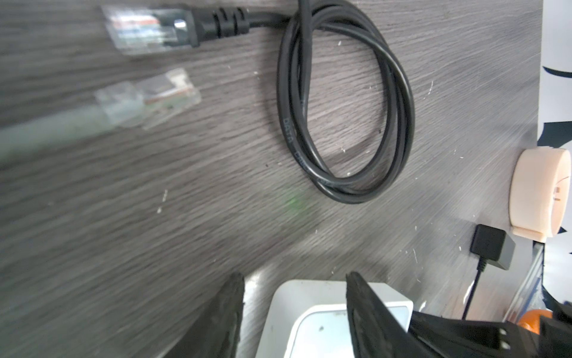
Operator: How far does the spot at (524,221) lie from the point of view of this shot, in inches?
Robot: 11.6 inches
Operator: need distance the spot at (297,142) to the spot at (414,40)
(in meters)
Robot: 0.133 meters
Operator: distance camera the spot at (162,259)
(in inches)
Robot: 3.2 inches
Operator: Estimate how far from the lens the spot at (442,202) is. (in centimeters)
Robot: 19.6 centimeters
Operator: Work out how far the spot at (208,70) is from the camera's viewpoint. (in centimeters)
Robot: 8.3 centimeters
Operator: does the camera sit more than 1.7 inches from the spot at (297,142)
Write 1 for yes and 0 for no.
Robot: 1
